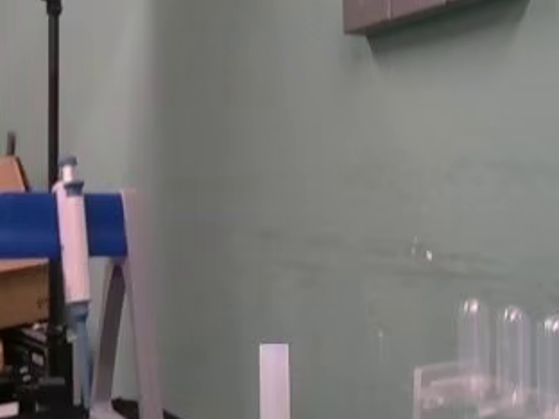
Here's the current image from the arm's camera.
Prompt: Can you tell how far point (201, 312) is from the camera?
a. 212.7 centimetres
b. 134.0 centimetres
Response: b

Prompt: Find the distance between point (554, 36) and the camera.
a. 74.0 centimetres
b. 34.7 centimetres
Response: a

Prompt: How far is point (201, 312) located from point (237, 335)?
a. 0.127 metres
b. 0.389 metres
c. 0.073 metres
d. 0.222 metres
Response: a

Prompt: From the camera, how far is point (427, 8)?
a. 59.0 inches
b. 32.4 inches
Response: b

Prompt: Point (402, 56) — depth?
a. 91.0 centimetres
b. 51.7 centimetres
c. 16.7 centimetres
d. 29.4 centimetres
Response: a

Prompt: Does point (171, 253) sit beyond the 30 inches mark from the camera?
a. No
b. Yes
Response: b

